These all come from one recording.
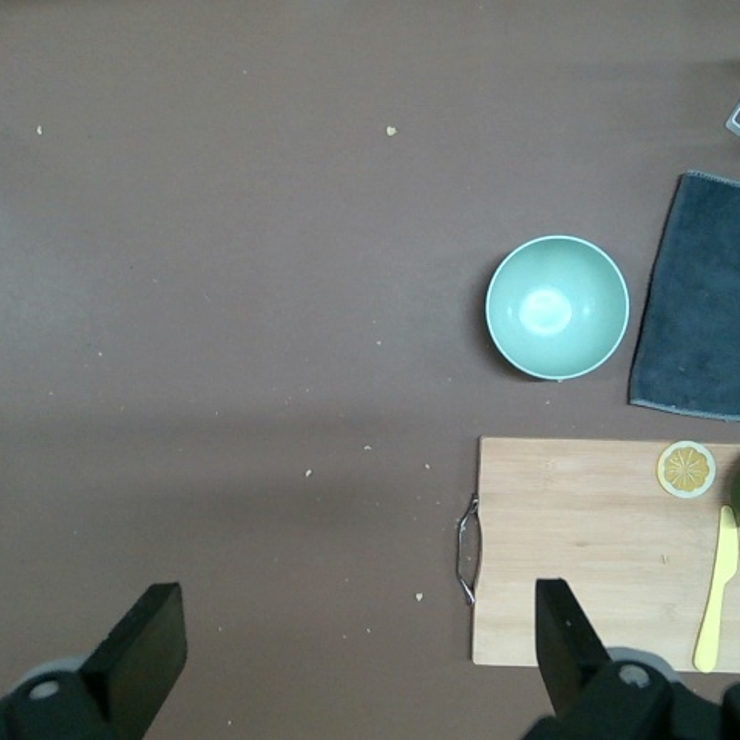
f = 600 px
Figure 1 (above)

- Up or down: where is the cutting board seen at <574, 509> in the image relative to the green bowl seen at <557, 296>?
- Down.
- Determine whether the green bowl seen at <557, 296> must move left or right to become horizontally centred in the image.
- Left.
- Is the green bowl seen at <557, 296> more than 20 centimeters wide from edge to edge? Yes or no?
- No.
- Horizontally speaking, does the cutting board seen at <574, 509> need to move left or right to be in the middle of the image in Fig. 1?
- Left.
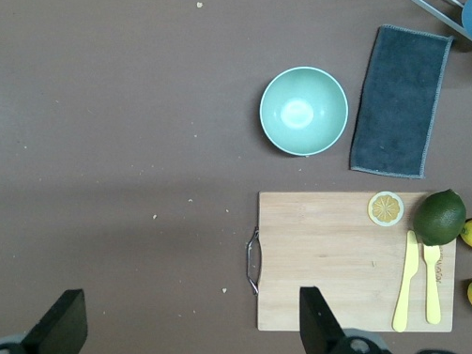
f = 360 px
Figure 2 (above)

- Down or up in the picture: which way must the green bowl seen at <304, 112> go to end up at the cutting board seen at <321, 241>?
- Down.
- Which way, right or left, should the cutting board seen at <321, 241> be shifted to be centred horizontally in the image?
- Left.
